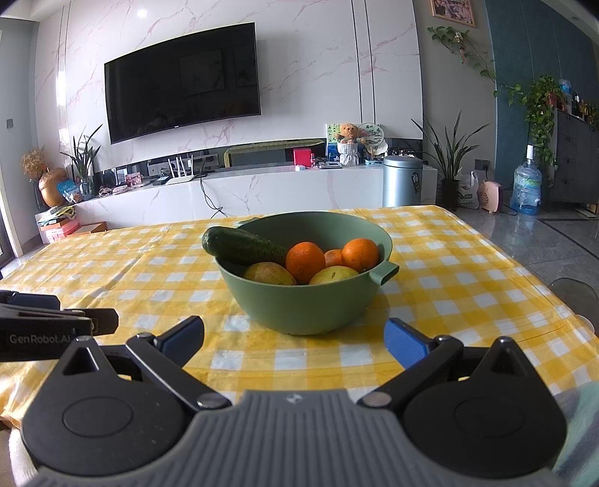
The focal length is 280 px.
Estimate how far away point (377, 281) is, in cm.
22.9
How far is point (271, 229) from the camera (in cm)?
38.2
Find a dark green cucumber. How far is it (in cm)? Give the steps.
Location: (242, 245)
Edge pixels: (237, 264), (249, 231)
Apparent size = √((249 − 237)² + (264 − 231)²) = 35 px
Actual size ≈ 3.7 cm
Depth = focal length × actual size / apparent size = 280 × 3.7 / 35 = 29.6 cm
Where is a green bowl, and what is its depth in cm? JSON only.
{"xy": [300, 307], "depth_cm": 23.8}
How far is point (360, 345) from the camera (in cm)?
26.3
